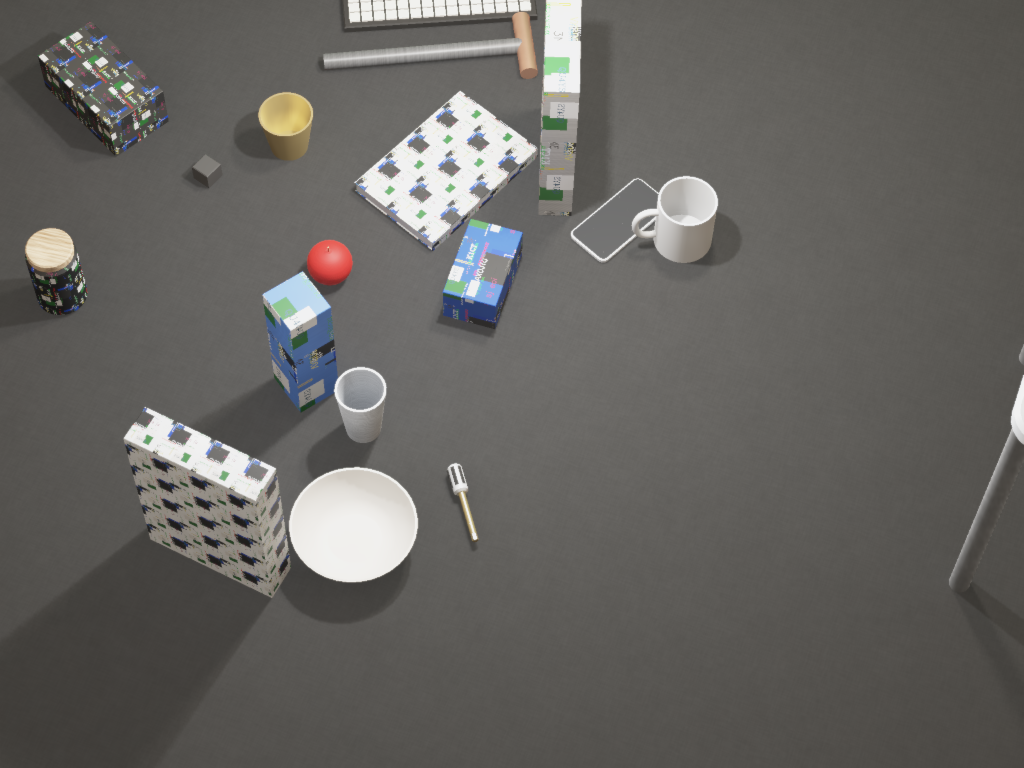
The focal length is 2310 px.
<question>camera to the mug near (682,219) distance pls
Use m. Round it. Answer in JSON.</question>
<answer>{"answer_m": 3.4}</answer>
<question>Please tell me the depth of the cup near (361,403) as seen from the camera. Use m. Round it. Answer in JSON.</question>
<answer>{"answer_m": 3.2}</answer>
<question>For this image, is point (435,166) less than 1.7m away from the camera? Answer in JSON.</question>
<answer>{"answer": false}</answer>
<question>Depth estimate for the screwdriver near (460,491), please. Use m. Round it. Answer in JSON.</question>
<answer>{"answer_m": 3.2}</answer>
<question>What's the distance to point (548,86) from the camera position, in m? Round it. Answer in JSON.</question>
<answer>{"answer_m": 3.2}</answer>
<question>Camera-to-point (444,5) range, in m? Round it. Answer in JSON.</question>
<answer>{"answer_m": 3.6}</answer>
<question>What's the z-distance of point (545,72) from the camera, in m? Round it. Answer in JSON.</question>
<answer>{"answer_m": 3.2}</answer>
